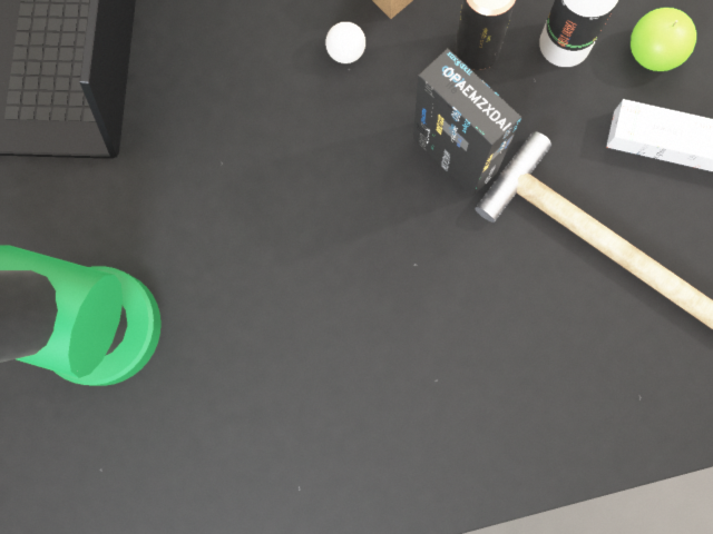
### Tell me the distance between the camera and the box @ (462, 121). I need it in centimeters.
Somewhere near 70.8 cm.

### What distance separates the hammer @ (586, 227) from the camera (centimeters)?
It's roughly 82.3 cm from the lens.

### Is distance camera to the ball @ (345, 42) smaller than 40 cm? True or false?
false

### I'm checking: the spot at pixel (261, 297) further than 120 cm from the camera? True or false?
false

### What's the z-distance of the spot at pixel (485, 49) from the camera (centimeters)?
I'd say 83.4 cm.

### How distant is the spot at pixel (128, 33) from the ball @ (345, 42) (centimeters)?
My estimate is 26.2 cm.

